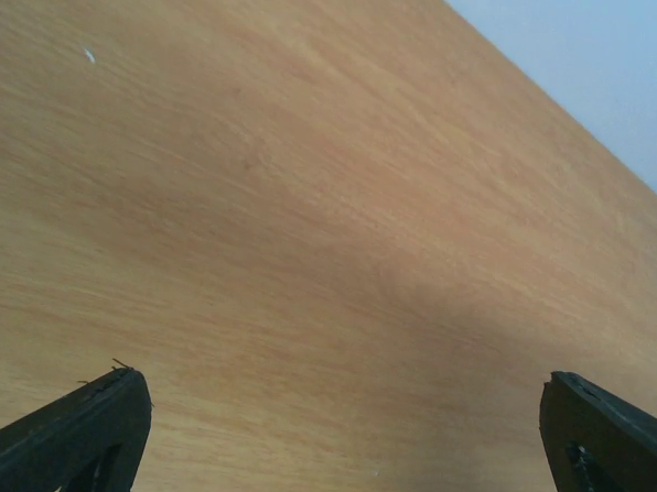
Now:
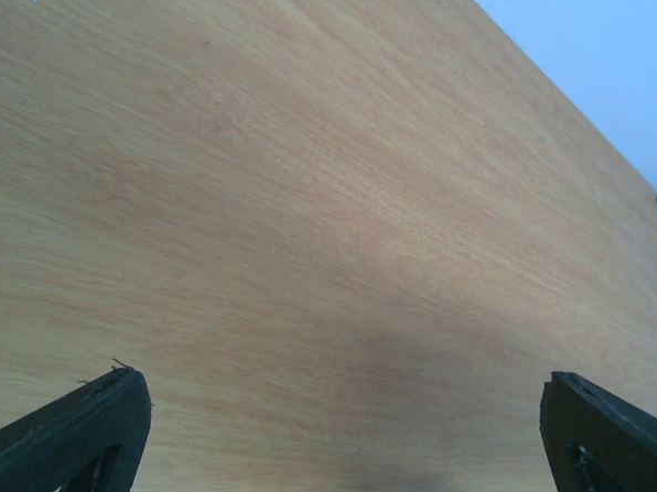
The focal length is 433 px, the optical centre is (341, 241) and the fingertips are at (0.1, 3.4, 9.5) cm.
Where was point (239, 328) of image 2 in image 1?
[266, 352]
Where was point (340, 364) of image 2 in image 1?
[361, 389]
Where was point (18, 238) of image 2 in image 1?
[71, 268]
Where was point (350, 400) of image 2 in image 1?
[371, 423]
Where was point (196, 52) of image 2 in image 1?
[229, 99]
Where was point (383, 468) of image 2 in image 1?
out of view
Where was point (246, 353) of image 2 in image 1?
[272, 376]
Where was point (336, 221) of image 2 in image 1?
[357, 252]
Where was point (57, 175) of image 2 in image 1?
[107, 212]
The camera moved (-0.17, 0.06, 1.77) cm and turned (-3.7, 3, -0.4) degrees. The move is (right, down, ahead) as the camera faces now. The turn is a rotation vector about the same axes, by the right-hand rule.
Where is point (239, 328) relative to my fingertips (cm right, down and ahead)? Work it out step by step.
Match in image 1: (266, 352)
Lens distortion: small
With the camera's turn undone = (266, 352) rotated by (3.7, -3, 0.4) degrees = (243, 323)
Parallax in y = 323 - 328 = -5 px, too small to triangulate
Depth: about 24.9 cm
Right of the camera = (x - centre x) * depth / focal length = (239 - 341) * 24.9 / 433 = -5.9 cm
Down from the camera = (y - centre y) * depth / focal length = (328 - 241) * 24.9 / 433 = 5.0 cm
Offset = (right, down, depth) - fingertips = (-5.9, 5.0, 24.9) - (0.1, 3.4, 9.5) = (-6.0, 1.6, 15.4) cm
Between the fingers? no
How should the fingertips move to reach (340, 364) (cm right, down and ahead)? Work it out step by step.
Match in image 1: (361, 389)
Lens distortion: small
With the camera's turn undone = (361, 389) rotated by (3.7, -3, 0.4) degrees = (337, 358)
Parallax in y = 358 - 364 = -6 px, too small to triangulate
Depth: about 28.7 cm
Right of the camera = (x - centre x) * depth / focal length = (340 - 341) * 28.7 / 433 = -0.1 cm
Down from the camera = (y - centre y) * depth / focal length = (364 - 241) * 28.7 / 433 = 8.2 cm
Offset = (right, down, depth) - fingertips = (-0.1, 8.2, 28.7) - (0.1, 3.4, 9.5) = (-0.2, 4.8, 19.2) cm
Between the fingers? no
